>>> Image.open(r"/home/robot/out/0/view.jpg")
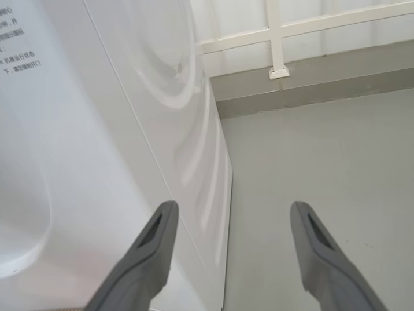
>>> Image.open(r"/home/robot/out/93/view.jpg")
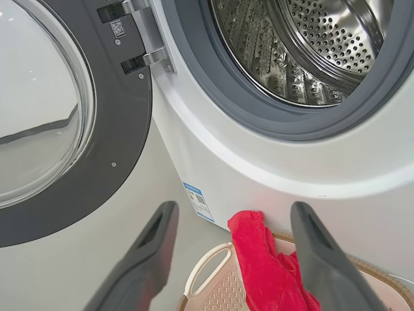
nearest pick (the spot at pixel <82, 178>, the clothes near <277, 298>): The clothes near <277, 298>
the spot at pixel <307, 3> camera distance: 22.5 inches
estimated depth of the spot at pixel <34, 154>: 17.1 inches
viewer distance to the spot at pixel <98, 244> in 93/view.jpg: 30.5 inches
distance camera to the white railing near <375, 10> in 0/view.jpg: 36.1 inches
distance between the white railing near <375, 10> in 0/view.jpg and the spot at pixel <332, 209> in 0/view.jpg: 29.3 inches
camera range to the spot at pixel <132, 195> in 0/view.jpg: 10.5 inches
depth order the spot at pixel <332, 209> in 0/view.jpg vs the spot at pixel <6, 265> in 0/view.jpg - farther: The spot at pixel <332, 209> in 0/view.jpg
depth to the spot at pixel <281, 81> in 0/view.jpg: 40.6 inches
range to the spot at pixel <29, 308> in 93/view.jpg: 25.8 inches
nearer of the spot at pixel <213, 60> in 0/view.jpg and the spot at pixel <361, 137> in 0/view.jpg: The spot at pixel <361, 137> in 0/view.jpg
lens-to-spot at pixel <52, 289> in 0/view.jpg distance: 15.4 inches
